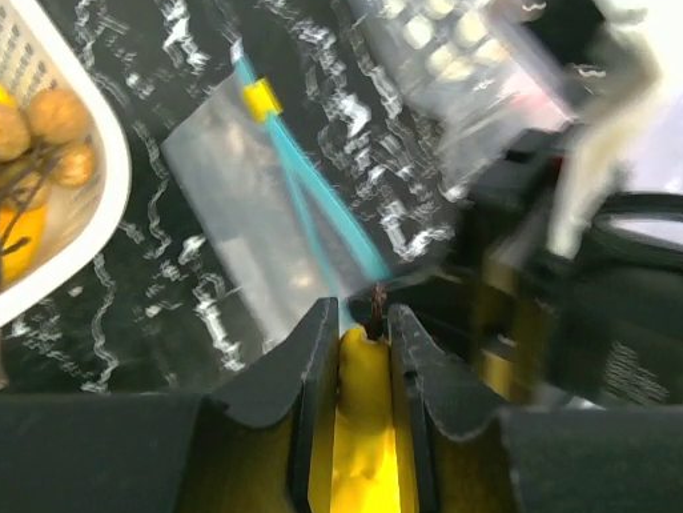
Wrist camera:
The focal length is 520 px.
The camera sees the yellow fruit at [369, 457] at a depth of 13 cm.
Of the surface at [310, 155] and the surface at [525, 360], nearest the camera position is the surface at [525, 360].
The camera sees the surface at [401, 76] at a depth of 53 cm.
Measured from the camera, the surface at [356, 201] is 47 cm away.
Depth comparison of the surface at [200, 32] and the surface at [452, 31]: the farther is the surface at [452, 31].
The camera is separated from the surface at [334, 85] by 49 cm.
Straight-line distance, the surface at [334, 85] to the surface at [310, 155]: 8 cm.
